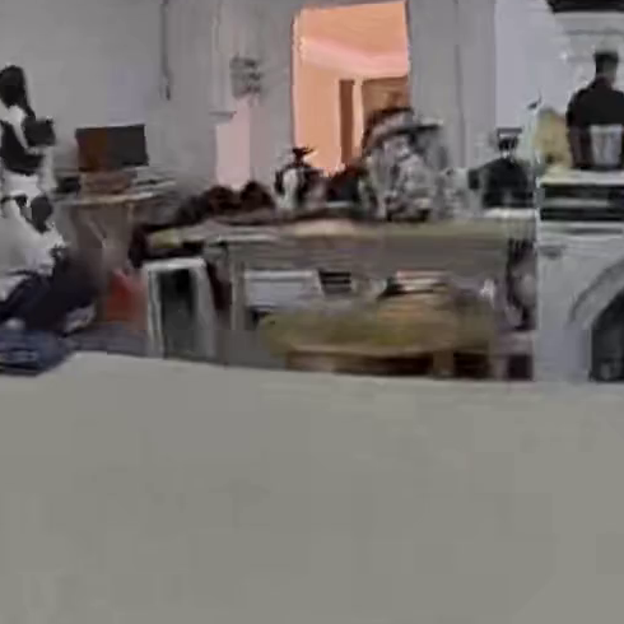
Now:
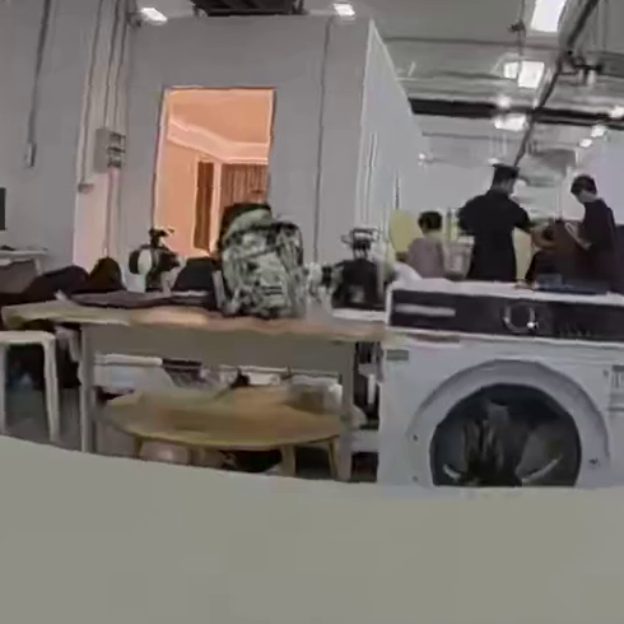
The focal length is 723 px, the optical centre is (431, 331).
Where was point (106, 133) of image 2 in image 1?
[240, 60]
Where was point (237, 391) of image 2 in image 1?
[388, 301]
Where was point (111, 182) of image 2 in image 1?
[250, 107]
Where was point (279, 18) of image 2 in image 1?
out of view
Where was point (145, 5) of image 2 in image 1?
out of view
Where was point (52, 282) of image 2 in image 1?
[200, 206]
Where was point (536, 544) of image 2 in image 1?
out of view
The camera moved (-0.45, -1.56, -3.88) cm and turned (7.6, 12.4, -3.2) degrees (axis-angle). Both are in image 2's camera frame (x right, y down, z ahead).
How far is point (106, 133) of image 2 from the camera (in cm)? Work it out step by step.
In image 1: (240, 60)
Lens distortion: too large to triangulate
Depth by eye ≈ 618.7 cm
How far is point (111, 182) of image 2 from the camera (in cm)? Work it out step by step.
In image 1: (250, 107)
Lens distortion: too large to triangulate
Depth by eye ≈ 635.8 cm
